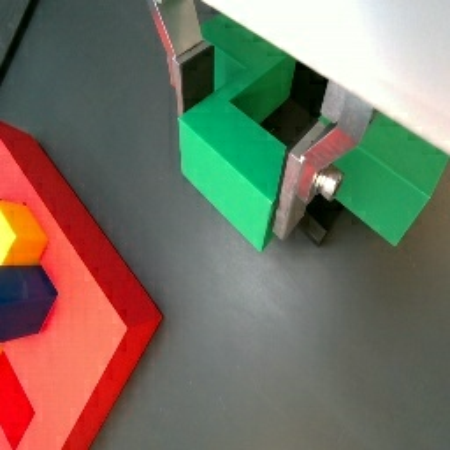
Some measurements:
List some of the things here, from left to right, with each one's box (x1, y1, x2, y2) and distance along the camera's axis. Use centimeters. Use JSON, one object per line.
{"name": "red board", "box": [0, 123, 162, 450], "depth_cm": 20.6}
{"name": "dark blue block", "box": [0, 265, 58, 343], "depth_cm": 20.4}
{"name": "yellow block", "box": [0, 200, 47, 265], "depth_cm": 20.9}

